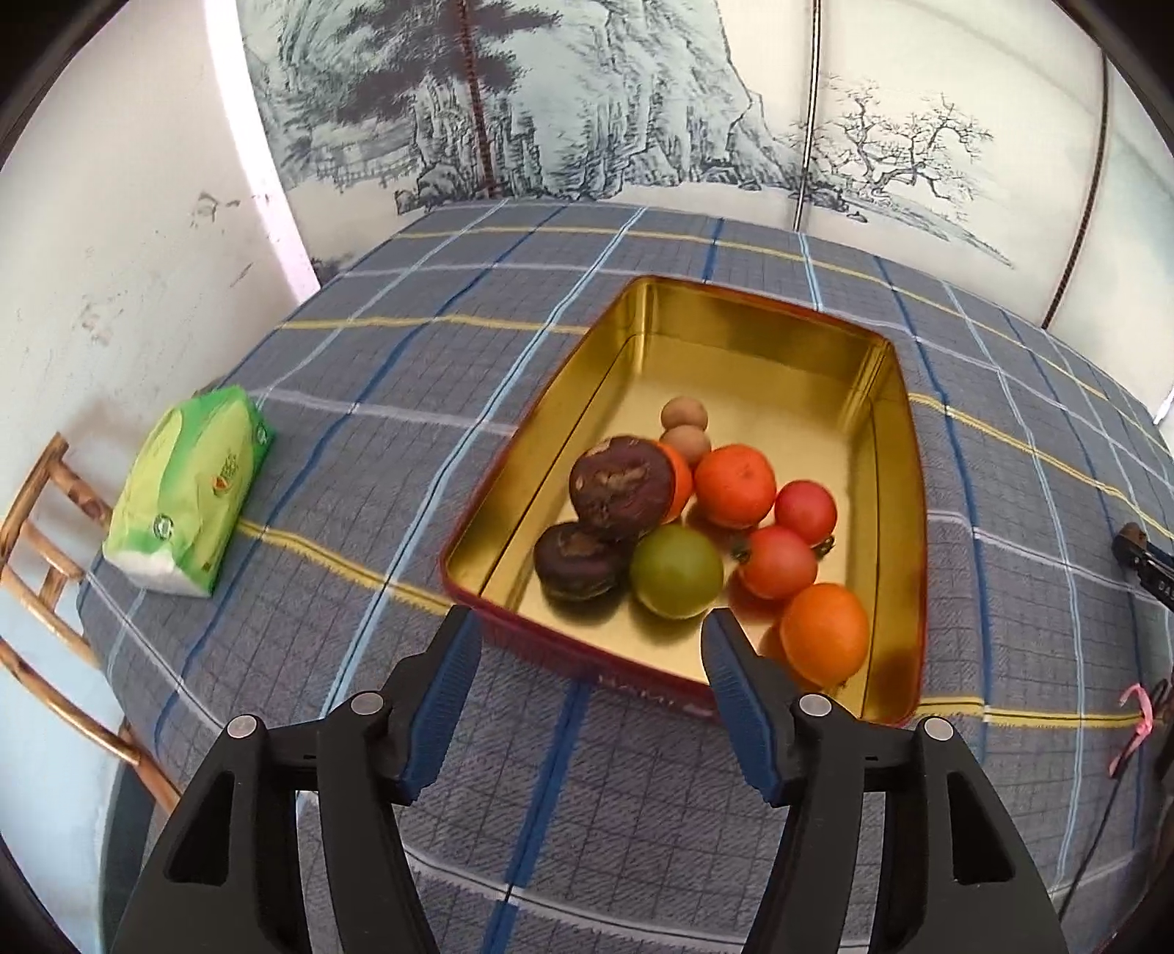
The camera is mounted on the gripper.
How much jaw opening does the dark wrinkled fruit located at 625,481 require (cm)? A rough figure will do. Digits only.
4
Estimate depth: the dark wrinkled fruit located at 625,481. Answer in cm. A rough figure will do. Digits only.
17
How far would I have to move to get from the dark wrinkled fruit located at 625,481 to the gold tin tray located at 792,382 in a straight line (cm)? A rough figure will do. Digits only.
18
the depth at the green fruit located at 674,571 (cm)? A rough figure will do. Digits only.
17
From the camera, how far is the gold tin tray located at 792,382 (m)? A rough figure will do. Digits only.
0.27
